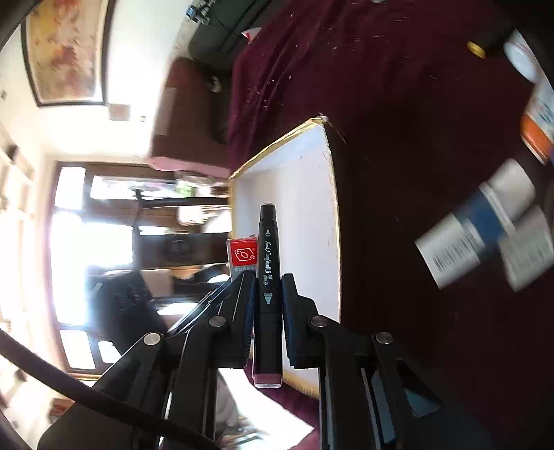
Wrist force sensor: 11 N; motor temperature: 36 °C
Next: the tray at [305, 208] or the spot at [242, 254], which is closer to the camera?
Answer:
the spot at [242, 254]
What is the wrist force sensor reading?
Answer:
The wrist force sensor reads 11 N.
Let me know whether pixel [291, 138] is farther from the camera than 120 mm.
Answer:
yes
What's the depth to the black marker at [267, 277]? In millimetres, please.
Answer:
about 117 mm
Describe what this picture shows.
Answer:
A black gripper holds a slim black pen-like object upright near a white tray with gold edges on a dark maroon cloth, with several small items to the right and a bright room in the background.
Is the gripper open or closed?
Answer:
Closed around an object
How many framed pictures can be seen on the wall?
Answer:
One
